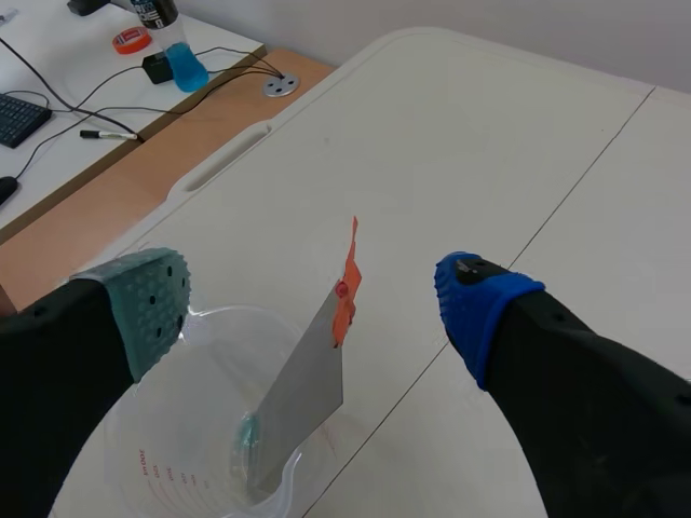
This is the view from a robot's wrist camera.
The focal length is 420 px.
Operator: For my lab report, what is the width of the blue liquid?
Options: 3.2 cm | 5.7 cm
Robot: 5.7 cm
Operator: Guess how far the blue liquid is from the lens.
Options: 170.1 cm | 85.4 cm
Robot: 85.4 cm
